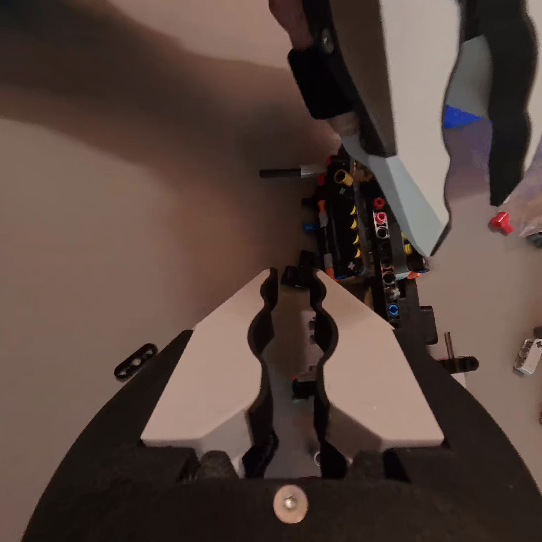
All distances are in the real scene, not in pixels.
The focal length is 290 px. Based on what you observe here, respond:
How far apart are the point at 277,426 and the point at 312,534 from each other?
0.121 m

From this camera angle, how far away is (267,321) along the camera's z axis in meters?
0.103

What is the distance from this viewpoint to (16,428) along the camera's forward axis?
14.6 cm

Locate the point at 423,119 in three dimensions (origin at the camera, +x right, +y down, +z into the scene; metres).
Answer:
(0.050, -0.048, 0.096)

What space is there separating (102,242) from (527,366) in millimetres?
261

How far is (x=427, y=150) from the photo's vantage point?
4.01 inches

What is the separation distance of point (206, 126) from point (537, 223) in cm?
22.8

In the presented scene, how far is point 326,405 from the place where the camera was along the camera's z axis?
67mm

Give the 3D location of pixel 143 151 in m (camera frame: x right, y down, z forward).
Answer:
(-0.074, -0.069, 0.190)

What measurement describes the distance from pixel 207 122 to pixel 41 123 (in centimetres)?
9.2

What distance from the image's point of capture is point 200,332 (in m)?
0.093

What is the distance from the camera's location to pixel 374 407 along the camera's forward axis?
6.5cm

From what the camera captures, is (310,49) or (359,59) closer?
(359,59)

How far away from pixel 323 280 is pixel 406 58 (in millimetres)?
74

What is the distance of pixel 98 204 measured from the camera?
0.180 metres

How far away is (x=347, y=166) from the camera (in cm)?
16.3

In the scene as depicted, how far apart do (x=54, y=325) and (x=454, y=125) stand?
0.277 meters

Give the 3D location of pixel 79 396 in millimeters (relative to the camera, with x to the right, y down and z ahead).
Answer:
(-96, 65, 152)

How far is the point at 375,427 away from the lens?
0.060 meters
